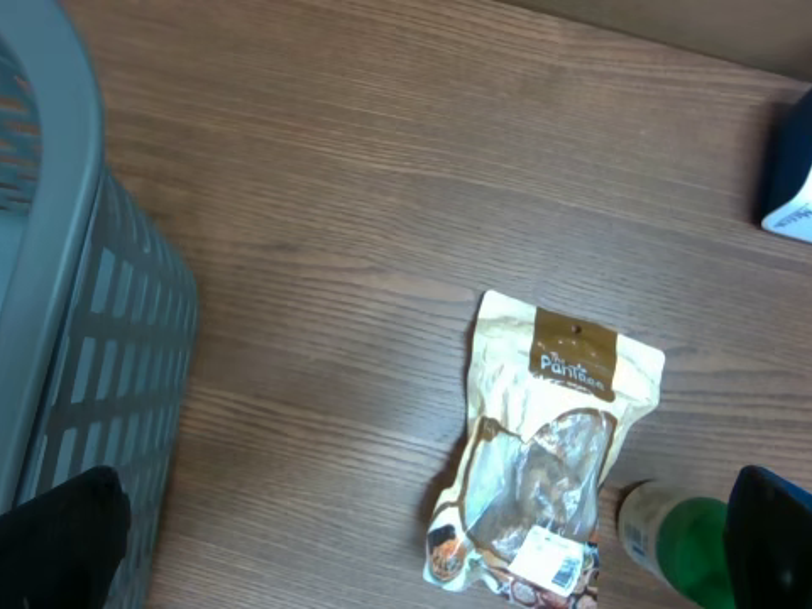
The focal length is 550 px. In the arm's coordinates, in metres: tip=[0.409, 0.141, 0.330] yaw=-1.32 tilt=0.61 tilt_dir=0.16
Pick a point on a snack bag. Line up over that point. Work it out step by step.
Snack bag: pixel (562, 378)
Going straight down, the gripper lands at: (370, 413)
Error right in the image ~ 0.142 m
Error up in the image ~ 0.028 m
Image right, in the arm's axes = (cos(yaw), sin(yaw)) = (cos(-1.32), sin(-1.32)) = (0.248, -0.969)
Image up, in the arm's axes = (-sin(yaw), cos(yaw)) = (0.969, 0.248)
Move = error right * image right + error up * image up = 0.142 * (0.248, -0.969) + 0.028 * (0.969, 0.248) = (0.062, -0.131) m
Target = tip + move = (0.409, 0.141) + (0.062, -0.131) = (0.471, 0.010) m
Distance to move = sqrt(0.062**2 + (-0.131)**2) = 0.145 m
Lined up to begin with (within 0.02 m)? 0.145 >= 0.02, so no
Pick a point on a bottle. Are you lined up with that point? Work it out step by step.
Bottle: pixel (672, 521)
Going straight down, the gripper lands at: (370, 413)
Error right in the image ~ 0.199 m
Error up in the image ~ -0.066 m
Image right, in the arm's axes = (cos(yaw), sin(yaw)) = (cos(-1.32), sin(-1.32)) = (0.248, -0.969)
Image up, in the arm's axes = (-sin(yaw), cos(yaw)) = (0.969, 0.248)
Move = error right * image right + error up * image up = 0.199 * (0.248, -0.969) + (-0.066) * (0.969, 0.248) = (-0.015, -0.209) m
Target = tip + move = (0.409, 0.141) + (-0.015, -0.209) = (0.394, -0.068) m
Distance to move = sqrt((-0.015)**2 + (-0.209)**2) = 0.210 m
Lined up (within 0.02 m)? 0.210 >= 0.02, so no
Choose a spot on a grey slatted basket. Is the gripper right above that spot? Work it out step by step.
Grey slatted basket: pixel (26, 288)
Going straight down, the gripper lands at: (370, 413)
Error right in the image ~ -0.101 m
Error up in the image ~ 0.046 m
Image right, in the arm's axes = (cos(yaw), sin(yaw)) = (cos(-1.32), sin(-1.32)) = (0.248, -0.969)
Image up, in the arm's axes = (-sin(yaw), cos(yaw)) = (0.969, 0.248)
Move = error right * image right + error up * image up = -0.101 * (0.248, -0.969) + 0.046 * (0.969, 0.248) = (0.020, 0.109) m
Target = tip + move = (0.409, 0.141) + (0.020, 0.109) = (0.429, 0.250) m
Distance to move = sqrt(0.020**2 + 0.109**2) = 0.111 m
Lined up (within 0.02 m)? 0.111 >= 0.02, so no
